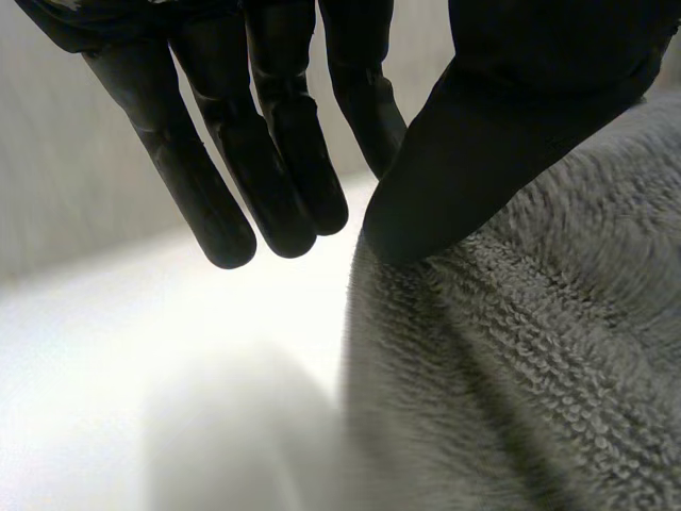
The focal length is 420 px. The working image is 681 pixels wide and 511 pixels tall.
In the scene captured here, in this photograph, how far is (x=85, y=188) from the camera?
0.554 m

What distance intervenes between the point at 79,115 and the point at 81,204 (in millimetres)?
115

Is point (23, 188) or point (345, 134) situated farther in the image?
point (345, 134)

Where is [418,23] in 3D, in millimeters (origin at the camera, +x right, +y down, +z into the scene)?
(131, -401, 707)

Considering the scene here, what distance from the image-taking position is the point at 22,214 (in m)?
0.530

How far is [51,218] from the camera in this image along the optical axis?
0.546m

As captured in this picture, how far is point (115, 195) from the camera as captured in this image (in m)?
0.572

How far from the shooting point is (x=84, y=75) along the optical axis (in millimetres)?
516

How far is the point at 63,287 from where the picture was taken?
0.521 meters

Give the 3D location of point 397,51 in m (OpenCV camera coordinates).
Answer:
(0.095, -0.351, 0.704)

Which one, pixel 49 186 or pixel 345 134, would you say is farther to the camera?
pixel 345 134

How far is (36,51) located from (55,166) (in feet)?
0.437

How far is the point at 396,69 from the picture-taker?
713 millimetres

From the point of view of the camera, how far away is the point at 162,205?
60.5 cm

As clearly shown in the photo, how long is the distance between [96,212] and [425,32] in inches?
23.63

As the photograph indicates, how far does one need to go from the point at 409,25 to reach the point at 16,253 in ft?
2.238

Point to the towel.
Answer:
(511,363)
